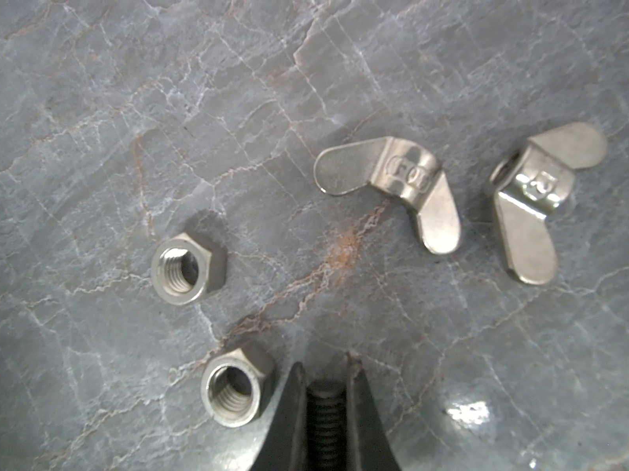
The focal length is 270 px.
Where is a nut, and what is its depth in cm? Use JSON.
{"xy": [238, 406], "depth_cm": 9.7}
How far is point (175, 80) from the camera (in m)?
0.115
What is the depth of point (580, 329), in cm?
8.8
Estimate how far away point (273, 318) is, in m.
0.104
